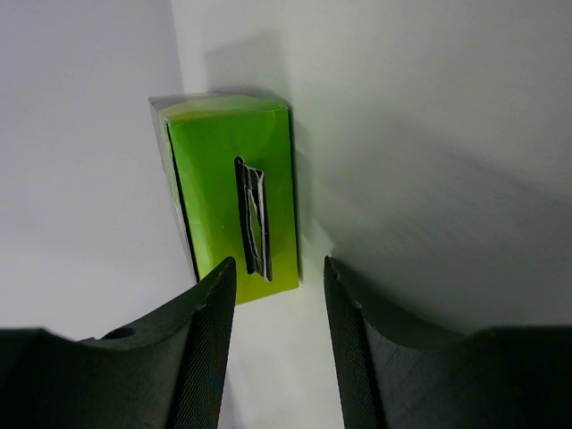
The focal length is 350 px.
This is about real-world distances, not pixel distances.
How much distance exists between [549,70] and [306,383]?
0.719 feet

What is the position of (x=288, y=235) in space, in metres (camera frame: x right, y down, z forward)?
(0.002, 0.010, 0.174)

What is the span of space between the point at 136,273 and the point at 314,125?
1.988ft

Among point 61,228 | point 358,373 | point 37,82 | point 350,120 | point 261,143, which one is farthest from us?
point 61,228

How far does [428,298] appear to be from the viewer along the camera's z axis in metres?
0.097

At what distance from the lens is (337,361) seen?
0.386ft

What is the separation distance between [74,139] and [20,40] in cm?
13.2

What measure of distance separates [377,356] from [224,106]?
0.124 m

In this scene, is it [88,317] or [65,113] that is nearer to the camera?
[65,113]

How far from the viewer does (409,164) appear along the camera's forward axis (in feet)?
0.305

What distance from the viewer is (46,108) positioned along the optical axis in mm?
470

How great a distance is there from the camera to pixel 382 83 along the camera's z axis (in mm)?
97

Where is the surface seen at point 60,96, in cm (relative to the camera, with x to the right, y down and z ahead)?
(-30.4, -16.1, 46.9)

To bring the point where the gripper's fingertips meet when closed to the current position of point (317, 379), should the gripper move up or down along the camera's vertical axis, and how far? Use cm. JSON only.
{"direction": "down", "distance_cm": 7.5}

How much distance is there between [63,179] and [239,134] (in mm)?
491

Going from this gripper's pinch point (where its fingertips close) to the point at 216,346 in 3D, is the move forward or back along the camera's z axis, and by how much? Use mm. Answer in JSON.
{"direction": "back", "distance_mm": 47}

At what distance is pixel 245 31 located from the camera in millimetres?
201

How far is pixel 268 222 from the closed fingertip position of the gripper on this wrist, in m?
0.018

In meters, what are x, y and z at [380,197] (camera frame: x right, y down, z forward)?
(0.030, -0.005, 0.109)

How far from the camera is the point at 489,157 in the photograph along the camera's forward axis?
0.071 metres

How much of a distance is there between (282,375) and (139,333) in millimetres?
242

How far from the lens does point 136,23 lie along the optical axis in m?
0.459

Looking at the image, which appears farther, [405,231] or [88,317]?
[88,317]

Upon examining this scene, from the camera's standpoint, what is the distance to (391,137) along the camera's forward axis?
0.098m

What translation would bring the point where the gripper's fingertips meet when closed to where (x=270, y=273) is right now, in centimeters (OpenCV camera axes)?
(-0.5, 0.6, 1.0)

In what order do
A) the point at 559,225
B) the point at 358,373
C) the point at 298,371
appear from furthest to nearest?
the point at 298,371 → the point at 358,373 → the point at 559,225

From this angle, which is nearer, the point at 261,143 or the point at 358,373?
the point at 358,373
